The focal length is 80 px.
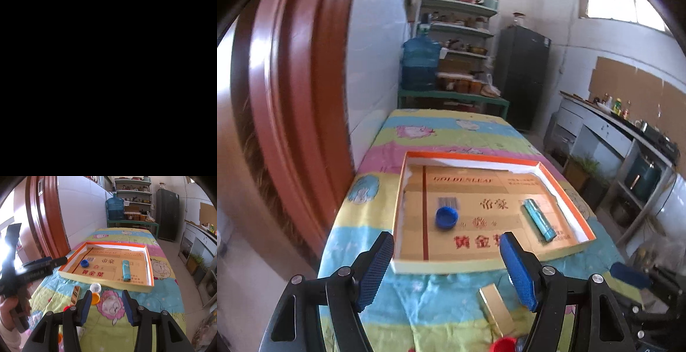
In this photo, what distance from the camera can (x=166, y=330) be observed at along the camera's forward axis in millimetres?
41

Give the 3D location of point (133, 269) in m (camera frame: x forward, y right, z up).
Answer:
(0.271, 0.087, 0.004)

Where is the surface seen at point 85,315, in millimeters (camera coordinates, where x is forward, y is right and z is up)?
(79, -24, -48)

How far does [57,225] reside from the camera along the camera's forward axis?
306 millimetres

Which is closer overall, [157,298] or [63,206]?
[157,298]

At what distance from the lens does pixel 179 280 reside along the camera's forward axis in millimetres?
801

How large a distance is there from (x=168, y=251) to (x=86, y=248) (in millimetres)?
1661

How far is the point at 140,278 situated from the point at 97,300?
14.3cm

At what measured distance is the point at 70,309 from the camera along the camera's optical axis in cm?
7.2

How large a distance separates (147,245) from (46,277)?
1.720 feet

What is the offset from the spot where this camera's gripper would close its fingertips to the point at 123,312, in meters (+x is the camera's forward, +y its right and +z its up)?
(0.044, 0.035, -0.059)

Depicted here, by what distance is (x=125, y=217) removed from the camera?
1.106 metres

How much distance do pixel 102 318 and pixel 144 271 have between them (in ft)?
0.637

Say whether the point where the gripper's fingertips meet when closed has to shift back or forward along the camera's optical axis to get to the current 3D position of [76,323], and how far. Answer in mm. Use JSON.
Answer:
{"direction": "back", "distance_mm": 70}

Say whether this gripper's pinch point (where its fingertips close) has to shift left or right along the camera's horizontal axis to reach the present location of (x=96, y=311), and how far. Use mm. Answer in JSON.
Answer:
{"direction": "left", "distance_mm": 29}

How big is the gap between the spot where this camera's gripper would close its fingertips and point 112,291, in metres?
0.087

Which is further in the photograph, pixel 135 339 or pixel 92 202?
pixel 92 202

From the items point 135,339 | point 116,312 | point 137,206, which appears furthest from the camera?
point 137,206

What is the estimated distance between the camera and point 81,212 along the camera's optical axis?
0.469 metres

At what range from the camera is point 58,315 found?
0.064m

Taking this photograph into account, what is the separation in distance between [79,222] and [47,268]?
1.658ft

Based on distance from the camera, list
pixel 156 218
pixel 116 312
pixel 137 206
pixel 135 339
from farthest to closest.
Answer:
pixel 156 218 → pixel 137 206 → pixel 116 312 → pixel 135 339

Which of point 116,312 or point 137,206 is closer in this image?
point 116,312

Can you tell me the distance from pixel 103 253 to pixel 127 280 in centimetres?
17.8

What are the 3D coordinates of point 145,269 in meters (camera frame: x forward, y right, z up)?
(0.266, 0.131, 0.003)

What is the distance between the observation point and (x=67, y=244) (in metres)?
0.407

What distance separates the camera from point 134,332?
13.2 cm
